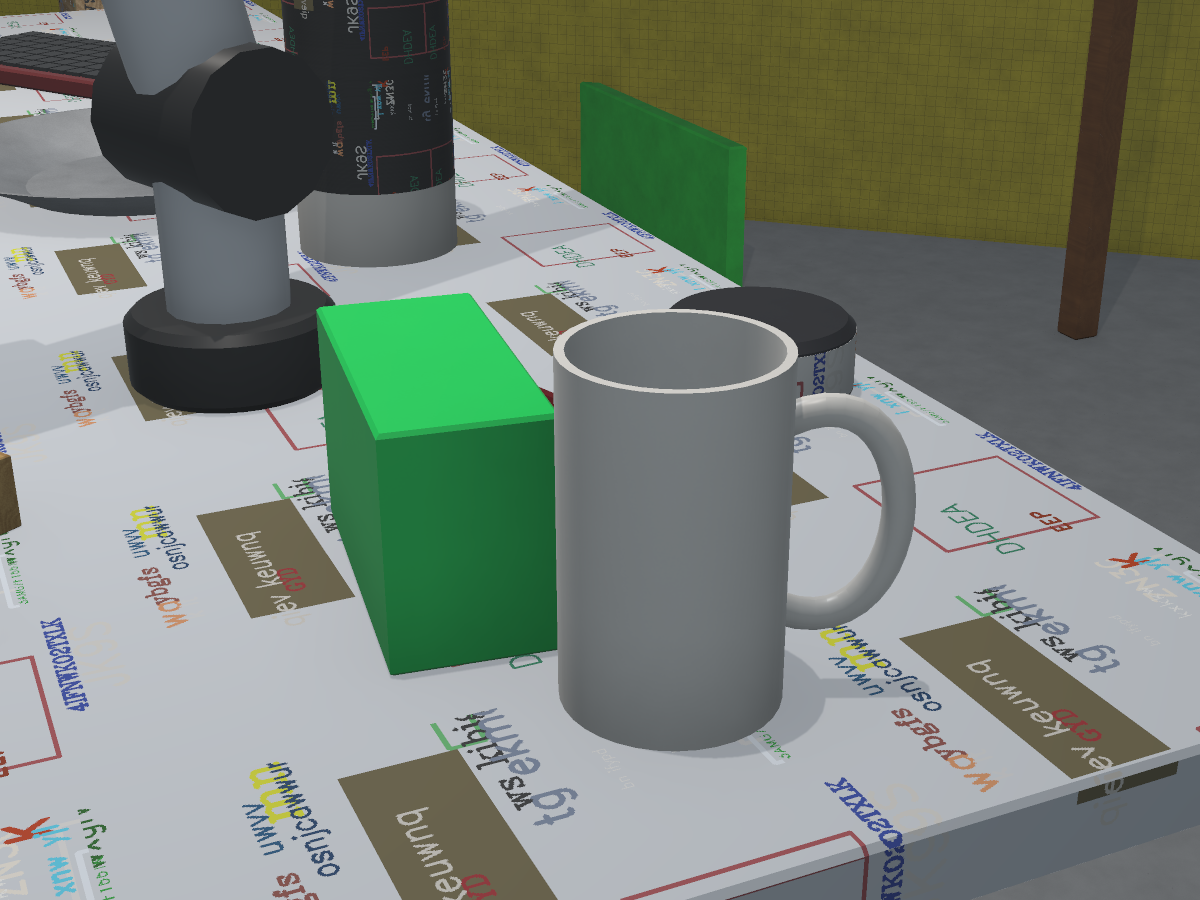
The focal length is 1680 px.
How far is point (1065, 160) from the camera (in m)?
3.240
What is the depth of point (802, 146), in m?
3.399
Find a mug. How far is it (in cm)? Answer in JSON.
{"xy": [693, 522], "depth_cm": 45.2}
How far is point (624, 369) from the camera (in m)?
0.500
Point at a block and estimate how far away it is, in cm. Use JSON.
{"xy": [440, 480], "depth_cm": 49.7}
